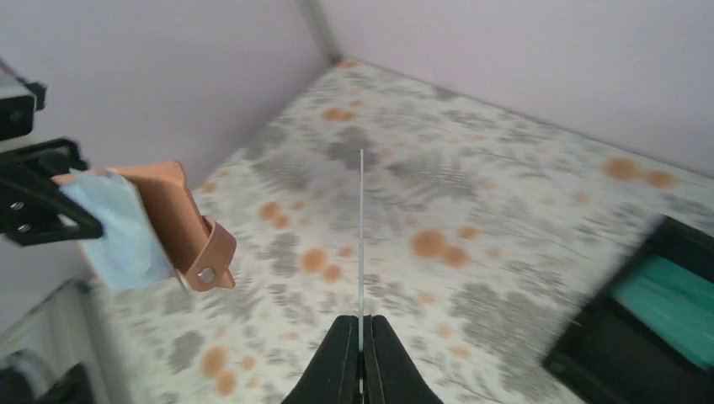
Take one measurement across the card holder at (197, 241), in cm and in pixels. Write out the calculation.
Real size ≈ 10.7 cm
Edges: (147, 165), (227, 288)
Apparent size = √((227 − 147)² + (288 − 165)²) = 147 px
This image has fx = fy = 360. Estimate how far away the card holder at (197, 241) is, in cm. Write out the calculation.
Depth = focal length × real size / apparent size = 360 × 10.7 / 147 = 26.2 cm
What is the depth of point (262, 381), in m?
0.462
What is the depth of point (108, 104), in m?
0.611
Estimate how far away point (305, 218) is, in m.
0.595
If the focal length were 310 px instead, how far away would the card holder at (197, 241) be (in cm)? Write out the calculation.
Depth = focal length × real size / apparent size = 310 × 10.7 / 147 = 22.6 cm
